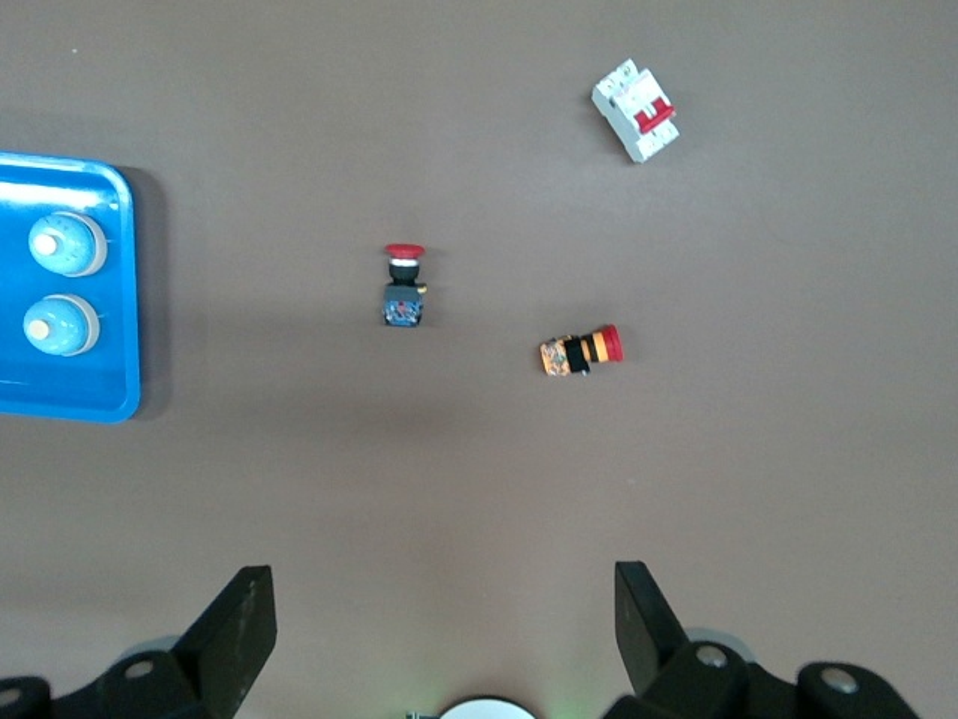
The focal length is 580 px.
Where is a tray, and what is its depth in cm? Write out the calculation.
Location: (92, 385)
Edge pixels: (70, 159), (70, 418)
Size in pixels = 418 - 159 = 259 px
Actual size ≈ 26.1 cm
Depth = focal length * actual size / size in pixels = 580 * 26.1 / 259 = 58.4 cm
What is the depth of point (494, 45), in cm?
53.5
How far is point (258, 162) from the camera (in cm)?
56.7
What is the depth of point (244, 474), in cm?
63.8
